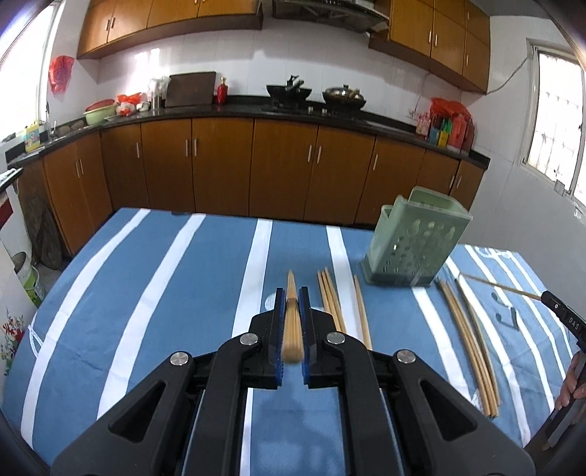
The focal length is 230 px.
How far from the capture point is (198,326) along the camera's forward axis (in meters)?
0.225

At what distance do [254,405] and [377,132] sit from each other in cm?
144.6

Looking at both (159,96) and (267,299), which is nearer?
(267,299)

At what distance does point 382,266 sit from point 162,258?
32.4cm

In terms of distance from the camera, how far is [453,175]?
1393mm

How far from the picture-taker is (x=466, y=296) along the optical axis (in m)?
0.312

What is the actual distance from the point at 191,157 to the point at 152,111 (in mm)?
603

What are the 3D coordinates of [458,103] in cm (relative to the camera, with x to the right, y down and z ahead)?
(155.9, -126.3, 140.5)

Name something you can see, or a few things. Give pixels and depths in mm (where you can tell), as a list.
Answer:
- table (147, 293): 244 mm
- chopstick (292, 322)
- holder (414, 242): 272 mm

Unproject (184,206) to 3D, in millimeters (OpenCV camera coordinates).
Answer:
(-736, -213, 1418)

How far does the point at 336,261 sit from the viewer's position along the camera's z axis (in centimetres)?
35.5

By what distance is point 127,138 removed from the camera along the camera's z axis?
1075 mm

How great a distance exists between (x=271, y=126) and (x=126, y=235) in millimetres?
1070

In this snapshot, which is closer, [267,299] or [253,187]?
[267,299]

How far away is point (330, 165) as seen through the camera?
4.396 ft

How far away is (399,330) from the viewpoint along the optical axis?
0.829 feet

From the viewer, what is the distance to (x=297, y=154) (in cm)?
128.6

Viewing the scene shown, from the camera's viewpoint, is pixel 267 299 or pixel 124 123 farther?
pixel 124 123
